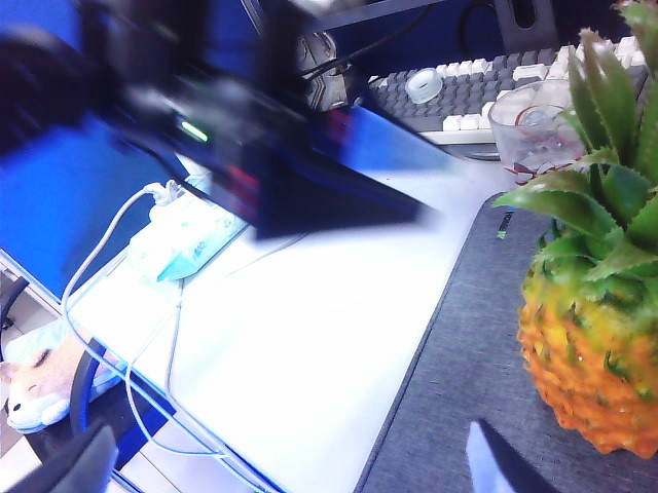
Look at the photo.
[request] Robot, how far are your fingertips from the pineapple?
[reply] roughly 166 mm
